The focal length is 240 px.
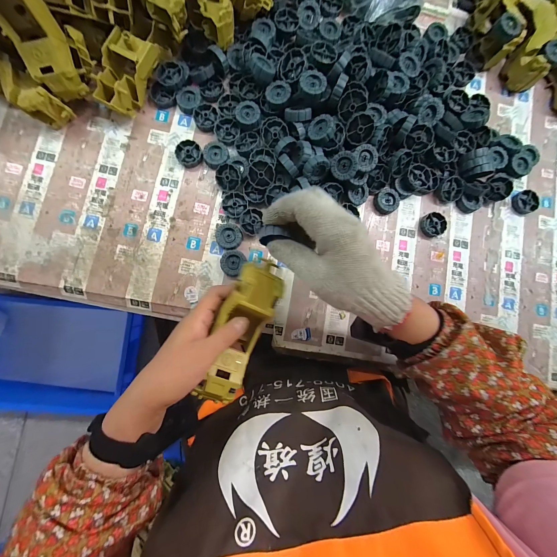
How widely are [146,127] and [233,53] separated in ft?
0.586

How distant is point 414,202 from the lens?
1.309 feet

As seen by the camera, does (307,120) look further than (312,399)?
Yes

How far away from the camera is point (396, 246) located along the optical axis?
38.9 cm

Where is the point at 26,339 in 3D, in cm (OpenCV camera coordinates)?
(-105.9, 25.7, 100.7)

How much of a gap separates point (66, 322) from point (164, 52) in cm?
113.8

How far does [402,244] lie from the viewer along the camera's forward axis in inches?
15.38

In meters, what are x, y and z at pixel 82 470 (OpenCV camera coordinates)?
(-0.178, 0.175, 0.217)

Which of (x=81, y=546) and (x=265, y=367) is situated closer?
(x=81, y=546)

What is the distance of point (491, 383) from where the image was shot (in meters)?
0.224

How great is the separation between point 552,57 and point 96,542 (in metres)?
0.842

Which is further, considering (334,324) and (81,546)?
(334,324)

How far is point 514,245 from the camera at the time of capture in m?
0.397

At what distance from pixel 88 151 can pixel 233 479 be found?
48.0cm

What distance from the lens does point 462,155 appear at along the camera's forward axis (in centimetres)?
39.2

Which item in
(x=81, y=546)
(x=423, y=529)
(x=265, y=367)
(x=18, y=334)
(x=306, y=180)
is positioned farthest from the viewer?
(x=18, y=334)

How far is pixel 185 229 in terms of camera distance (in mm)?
365

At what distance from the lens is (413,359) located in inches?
9.88

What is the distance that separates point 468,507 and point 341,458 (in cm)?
9.5

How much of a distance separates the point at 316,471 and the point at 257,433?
0.068m

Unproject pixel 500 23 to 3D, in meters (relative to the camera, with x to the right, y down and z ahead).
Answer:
(0.350, -0.402, 0.377)

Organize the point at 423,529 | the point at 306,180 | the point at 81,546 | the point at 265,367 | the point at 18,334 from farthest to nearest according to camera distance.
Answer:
the point at 18,334
the point at 265,367
the point at 306,180
the point at 81,546
the point at 423,529

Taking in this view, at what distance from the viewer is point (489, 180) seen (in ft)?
1.316
